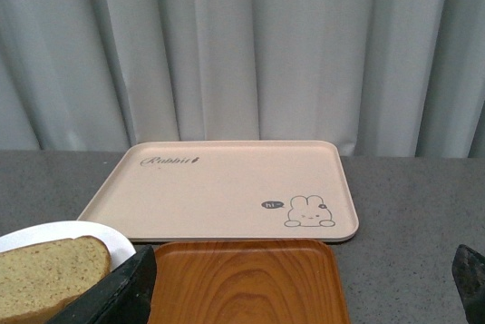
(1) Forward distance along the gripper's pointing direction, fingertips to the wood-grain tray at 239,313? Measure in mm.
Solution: Around 170 mm.
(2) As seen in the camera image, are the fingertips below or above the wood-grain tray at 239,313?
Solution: Above.
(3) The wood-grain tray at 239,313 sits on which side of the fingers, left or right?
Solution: Left.
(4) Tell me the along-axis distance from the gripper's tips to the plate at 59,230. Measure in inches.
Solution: Around 10.5 in.
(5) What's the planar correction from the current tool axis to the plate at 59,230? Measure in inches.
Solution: Left: 10.4 in, down: 8.3 in.
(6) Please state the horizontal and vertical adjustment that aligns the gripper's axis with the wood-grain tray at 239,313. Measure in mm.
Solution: Left: 37 mm, down: 238 mm.
